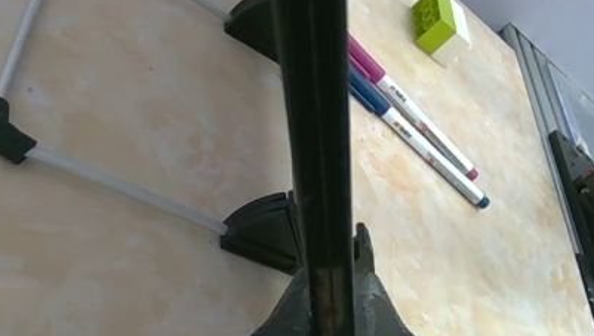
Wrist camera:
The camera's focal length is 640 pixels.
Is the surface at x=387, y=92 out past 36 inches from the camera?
no

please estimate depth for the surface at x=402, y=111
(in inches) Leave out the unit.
18

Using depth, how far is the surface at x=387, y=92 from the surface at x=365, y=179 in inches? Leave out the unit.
4

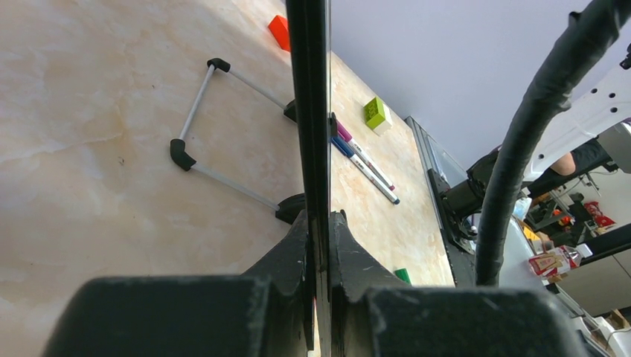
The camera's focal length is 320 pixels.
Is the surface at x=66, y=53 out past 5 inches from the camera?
yes

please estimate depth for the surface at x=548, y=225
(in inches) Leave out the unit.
140

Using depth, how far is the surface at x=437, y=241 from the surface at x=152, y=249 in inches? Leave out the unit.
17

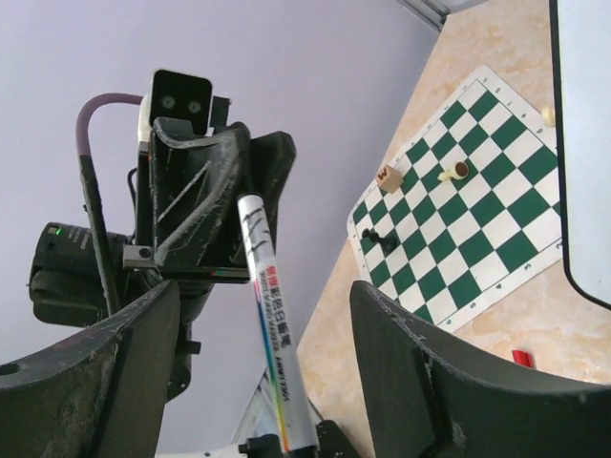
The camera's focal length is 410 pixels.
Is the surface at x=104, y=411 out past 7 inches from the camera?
no

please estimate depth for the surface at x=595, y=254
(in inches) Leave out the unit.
13

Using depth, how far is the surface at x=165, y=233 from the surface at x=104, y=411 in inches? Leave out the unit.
5

